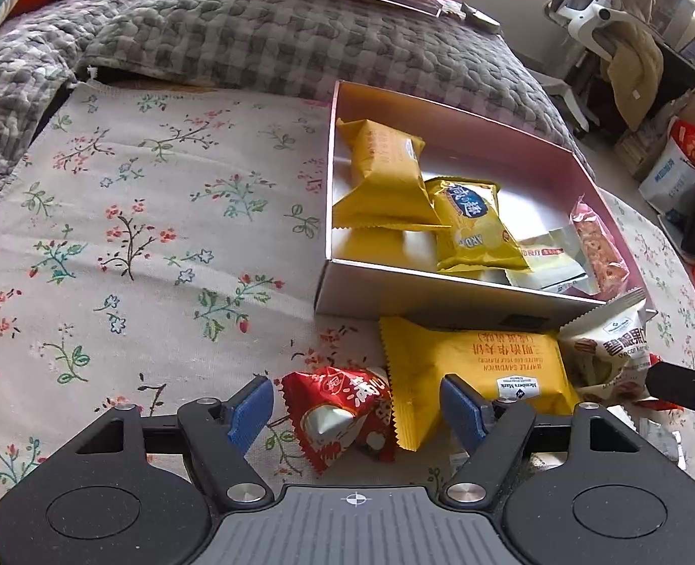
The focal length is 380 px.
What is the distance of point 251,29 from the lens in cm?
28.7

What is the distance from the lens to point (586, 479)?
54 mm

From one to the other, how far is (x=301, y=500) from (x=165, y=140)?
0.893 ft

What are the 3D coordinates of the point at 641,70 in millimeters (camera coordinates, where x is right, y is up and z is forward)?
(1246, 926, 1043)

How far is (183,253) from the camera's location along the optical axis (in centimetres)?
20.2

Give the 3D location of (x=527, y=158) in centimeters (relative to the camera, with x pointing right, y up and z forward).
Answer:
(17.6, 12.3, 32.6)

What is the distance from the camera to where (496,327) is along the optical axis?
0.698 ft

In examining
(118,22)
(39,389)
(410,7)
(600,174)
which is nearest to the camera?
(39,389)

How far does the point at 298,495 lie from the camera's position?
0.060 m

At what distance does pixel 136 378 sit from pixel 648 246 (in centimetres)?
54.0

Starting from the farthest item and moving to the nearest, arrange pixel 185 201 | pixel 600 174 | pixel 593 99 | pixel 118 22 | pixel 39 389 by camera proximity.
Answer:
1. pixel 593 99
2. pixel 600 174
3. pixel 118 22
4. pixel 185 201
5. pixel 39 389

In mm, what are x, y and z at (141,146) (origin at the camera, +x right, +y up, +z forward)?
(-155, 103, 239)

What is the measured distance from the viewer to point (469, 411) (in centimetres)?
10.1

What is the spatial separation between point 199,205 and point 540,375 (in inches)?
8.69

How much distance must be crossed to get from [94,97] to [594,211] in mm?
468

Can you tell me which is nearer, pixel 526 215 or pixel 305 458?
pixel 305 458

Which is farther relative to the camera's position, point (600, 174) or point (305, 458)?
point (600, 174)

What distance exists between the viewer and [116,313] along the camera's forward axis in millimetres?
170

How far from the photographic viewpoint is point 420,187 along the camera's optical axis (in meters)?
0.219

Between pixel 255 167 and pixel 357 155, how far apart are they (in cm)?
7.4

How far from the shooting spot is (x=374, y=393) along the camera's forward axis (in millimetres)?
150

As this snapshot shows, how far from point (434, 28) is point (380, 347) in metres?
0.387
